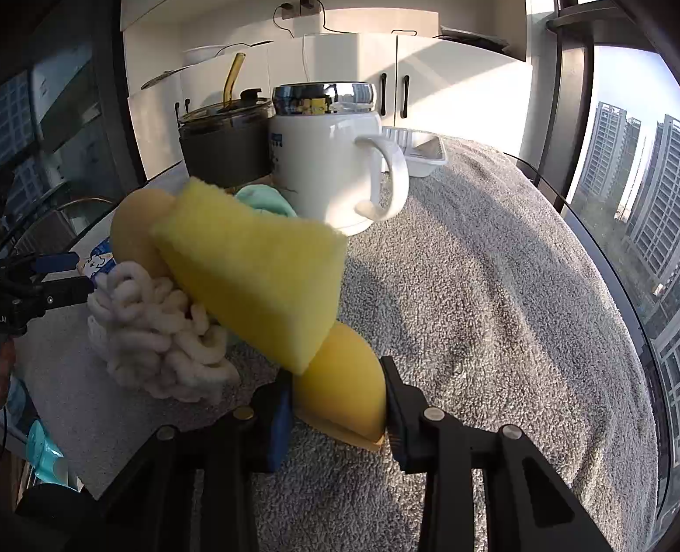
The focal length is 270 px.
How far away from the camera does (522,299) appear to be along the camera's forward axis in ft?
0.524

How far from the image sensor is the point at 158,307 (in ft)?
0.256

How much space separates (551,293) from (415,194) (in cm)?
17.2

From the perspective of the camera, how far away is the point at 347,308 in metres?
0.157

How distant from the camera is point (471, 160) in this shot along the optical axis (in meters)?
0.393

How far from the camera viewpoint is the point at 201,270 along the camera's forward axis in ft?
0.222

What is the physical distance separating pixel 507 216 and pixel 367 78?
612 mm

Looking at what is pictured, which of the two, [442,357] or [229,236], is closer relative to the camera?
[229,236]

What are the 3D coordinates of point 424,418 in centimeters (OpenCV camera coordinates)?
(2.6, 4.3, 7.1)

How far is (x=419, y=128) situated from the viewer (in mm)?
663

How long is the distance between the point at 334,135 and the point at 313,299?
133 mm

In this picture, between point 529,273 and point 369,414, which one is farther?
point 529,273

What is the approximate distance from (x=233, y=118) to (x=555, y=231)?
34.9 cm

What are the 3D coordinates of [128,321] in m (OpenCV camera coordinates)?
(-0.077, 0.015, 0.074)

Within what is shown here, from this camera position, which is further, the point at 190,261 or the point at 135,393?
the point at 135,393

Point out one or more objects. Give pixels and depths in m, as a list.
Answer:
- rounded yellow sponge [341,386]: 0.082 m
- wedge-shaped yellow sponge [254,272]: 0.064 m
- noodle cloth [157,334]: 0.077 m
- mint green cloth [265,202]: 0.139 m
- mug [332,167]: 0.172 m

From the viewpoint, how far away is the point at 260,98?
0.209 m

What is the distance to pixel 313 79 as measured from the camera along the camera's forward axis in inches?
24.95
